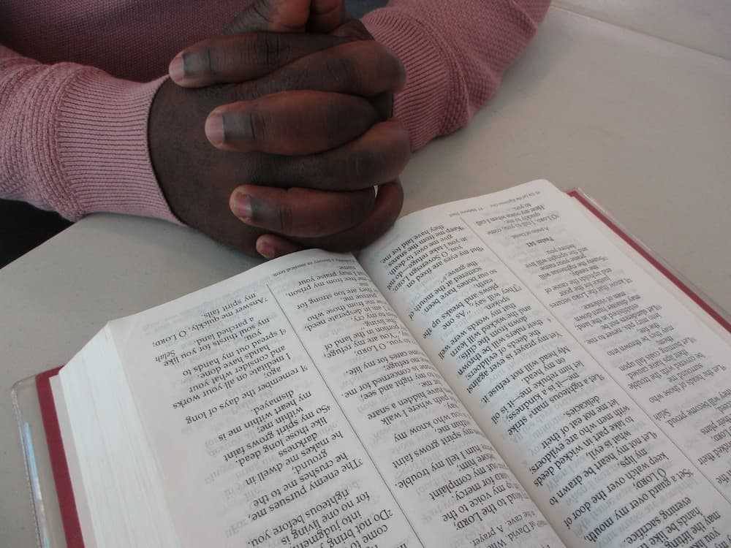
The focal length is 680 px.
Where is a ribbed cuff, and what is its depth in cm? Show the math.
Location: (107, 147)
Edge pixels: (92, 69), (118, 212)
Size in the image = √((118 - 92)² + (212 - 69)²) = 145 px
True size ≈ 7.3 cm
Distance = focal length × true size / size in the image = 680 × 7.3 / 145 = 34.2 cm
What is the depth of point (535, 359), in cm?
28.5
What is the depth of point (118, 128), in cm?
33.7
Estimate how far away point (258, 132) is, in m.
0.286
